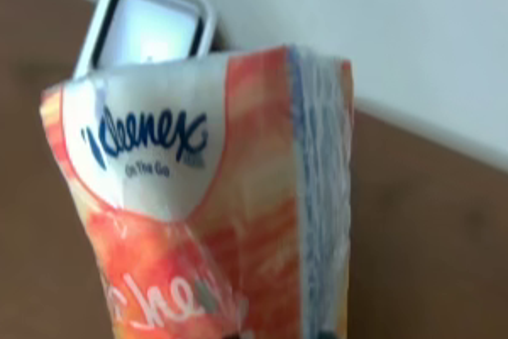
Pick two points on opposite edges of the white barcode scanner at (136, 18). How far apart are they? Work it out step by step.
Actual size ~ 9.3 cm
Edges: (89, 27), (211, 6)
Size in pixels = sqrt((211 - 89)**2 + (27 - 6)**2) = 124 px
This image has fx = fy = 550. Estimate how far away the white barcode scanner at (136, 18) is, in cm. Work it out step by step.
Distance from the camera = focal length * actual size / size in pixels = 550 * 9.3 / 124 = 41.2 cm
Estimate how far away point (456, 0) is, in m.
0.428
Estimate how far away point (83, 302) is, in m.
0.389
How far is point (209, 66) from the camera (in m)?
0.080
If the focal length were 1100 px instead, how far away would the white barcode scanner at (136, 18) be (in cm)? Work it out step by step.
Distance from the camera = focal length * actual size / size in pixels = 1100 * 9.3 / 124 = 82.5 cm
